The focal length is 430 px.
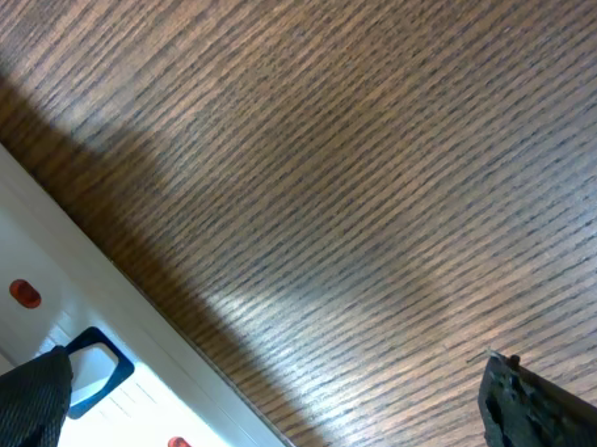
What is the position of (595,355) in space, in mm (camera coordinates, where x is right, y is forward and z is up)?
(73, 108, -33)

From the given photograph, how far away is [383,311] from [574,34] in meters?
0.072

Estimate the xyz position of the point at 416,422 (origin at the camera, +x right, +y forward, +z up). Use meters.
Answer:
(0.033, 0.121, -0.056)

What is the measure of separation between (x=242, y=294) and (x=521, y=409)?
67 millimetres

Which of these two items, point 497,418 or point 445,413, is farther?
point 445,413

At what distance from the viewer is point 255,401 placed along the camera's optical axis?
12.5 cm

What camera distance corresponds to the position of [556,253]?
0.330 feet

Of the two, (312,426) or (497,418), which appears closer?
(497,418)

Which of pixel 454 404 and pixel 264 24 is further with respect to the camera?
pixel 454 404

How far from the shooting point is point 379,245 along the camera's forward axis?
0.105 m

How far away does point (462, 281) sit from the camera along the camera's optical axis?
10.5 centimetres

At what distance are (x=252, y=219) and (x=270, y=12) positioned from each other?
0.154 ft

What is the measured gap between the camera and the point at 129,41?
94mm

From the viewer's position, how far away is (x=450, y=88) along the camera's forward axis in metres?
0.091

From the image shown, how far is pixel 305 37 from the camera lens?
0.090 meters

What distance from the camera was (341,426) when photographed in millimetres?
125

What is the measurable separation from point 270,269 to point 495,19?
0.074 metres

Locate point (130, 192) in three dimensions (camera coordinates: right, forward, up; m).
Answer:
(-0.043, 0.106, 0.008)

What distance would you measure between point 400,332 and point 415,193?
0.037 metres

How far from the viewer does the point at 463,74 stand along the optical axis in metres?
0.090

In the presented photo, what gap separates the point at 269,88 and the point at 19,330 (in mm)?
80
